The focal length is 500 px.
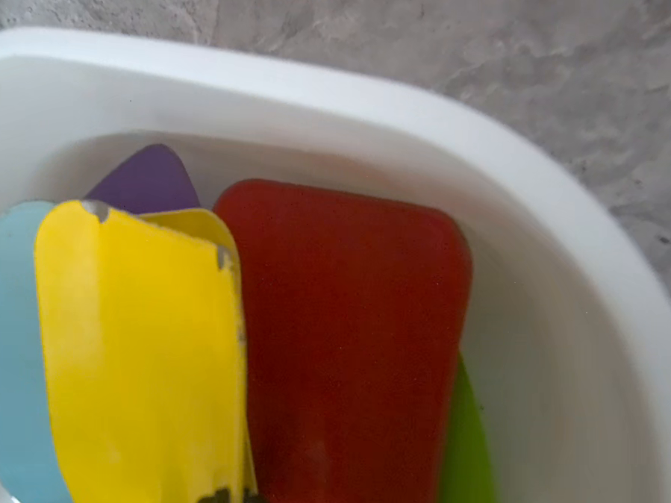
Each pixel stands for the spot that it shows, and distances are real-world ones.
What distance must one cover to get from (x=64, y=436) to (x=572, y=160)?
0.413 ft

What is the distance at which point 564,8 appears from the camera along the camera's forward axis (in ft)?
0.42

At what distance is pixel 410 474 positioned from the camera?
10.7 cm

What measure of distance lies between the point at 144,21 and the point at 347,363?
12.7cm

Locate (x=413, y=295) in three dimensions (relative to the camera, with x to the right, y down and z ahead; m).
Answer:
(0.014, 0.008, 0.106)

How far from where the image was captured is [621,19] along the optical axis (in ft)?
0.41

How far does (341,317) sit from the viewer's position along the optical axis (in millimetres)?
110

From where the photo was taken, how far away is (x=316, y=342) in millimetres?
110

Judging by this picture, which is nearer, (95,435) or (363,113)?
(363,113)

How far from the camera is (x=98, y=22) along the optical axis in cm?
16.5

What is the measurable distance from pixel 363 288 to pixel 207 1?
0.10 meters

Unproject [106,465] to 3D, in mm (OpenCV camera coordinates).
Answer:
(-47, 41, 96)

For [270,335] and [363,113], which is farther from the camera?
[270,335]

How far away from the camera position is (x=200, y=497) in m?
0.09

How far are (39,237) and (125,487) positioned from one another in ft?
0.16

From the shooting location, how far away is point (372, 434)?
0.353ft

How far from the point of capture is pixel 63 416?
9.5cm

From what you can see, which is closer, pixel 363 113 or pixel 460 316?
pixel 363 113

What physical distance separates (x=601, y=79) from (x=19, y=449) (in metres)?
0.16

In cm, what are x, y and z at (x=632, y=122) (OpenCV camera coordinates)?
(6.3, -2.7, 12.5)
